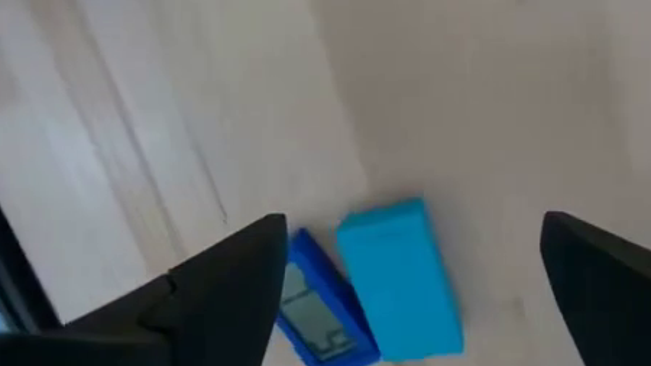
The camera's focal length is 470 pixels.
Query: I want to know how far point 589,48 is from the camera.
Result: 14.3 cm.
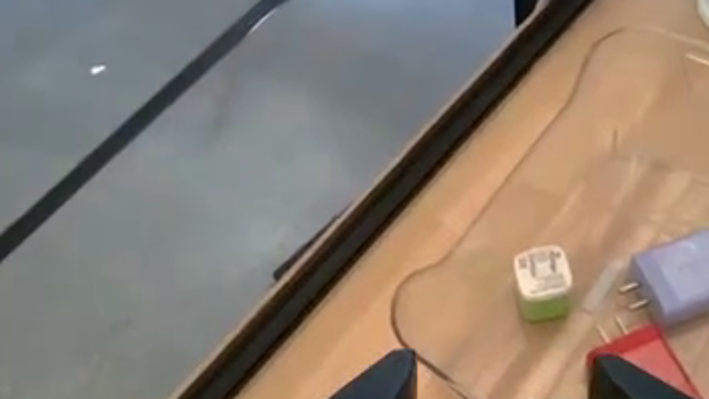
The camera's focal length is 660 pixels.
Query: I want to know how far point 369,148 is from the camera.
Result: 164.5 cm.
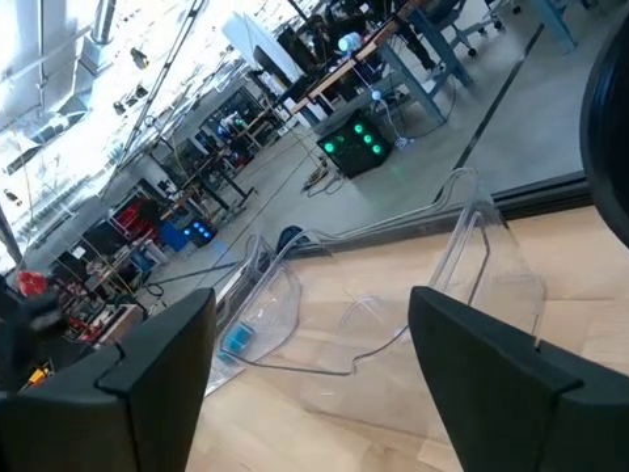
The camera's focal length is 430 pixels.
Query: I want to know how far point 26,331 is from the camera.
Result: 38.9 cm.
